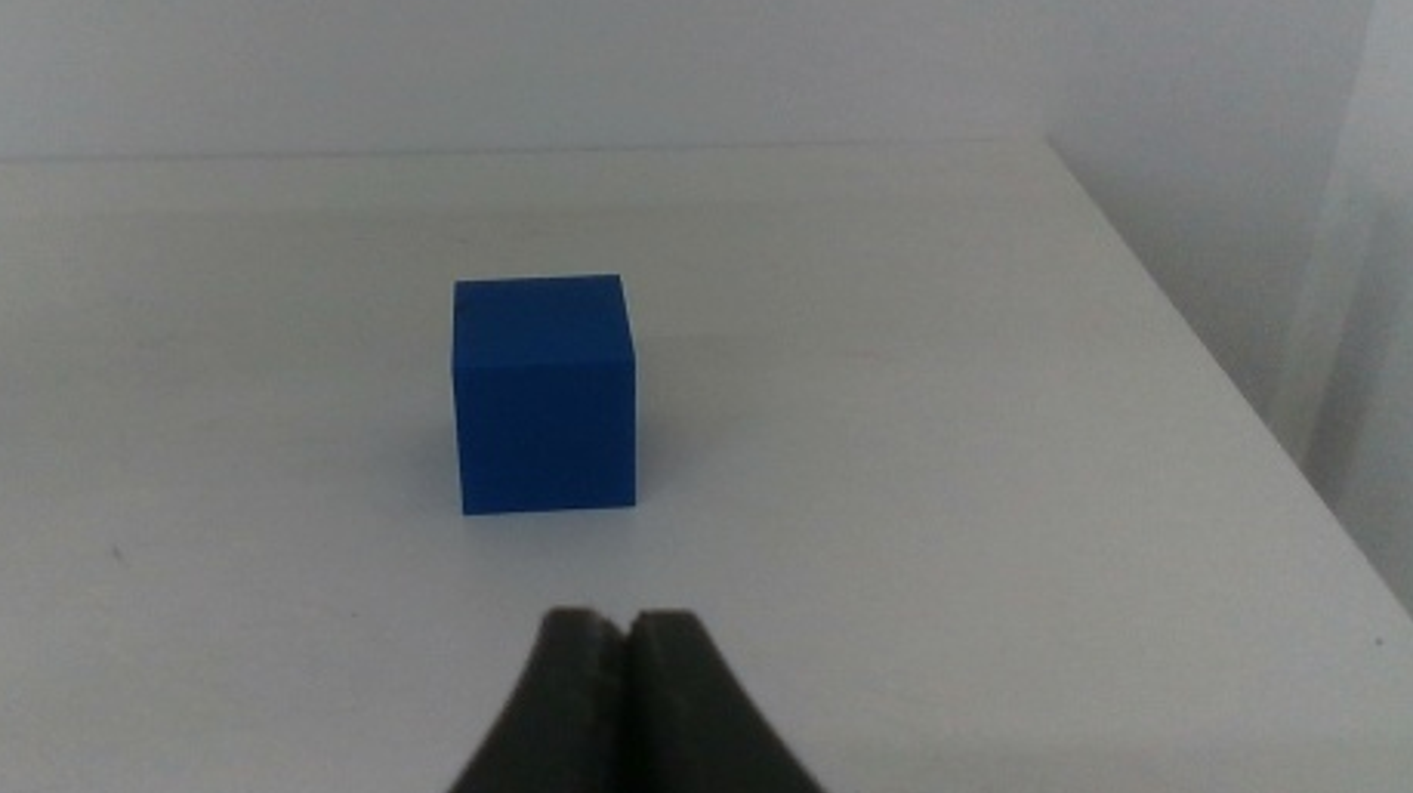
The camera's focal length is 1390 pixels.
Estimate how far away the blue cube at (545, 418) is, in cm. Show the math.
Physical size ≈ 6.8 cm
Edge pixels: (539, 280), (549, 511)
Apparent size = √((549 − 539)² + (511 − 280)²) = 231 px
Depth = focal length × physical size / apparent size = 1390 × 6.8 / 231 = 40.9 cm
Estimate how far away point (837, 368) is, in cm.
47.2
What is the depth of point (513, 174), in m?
0.631
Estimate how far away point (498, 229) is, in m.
0.578
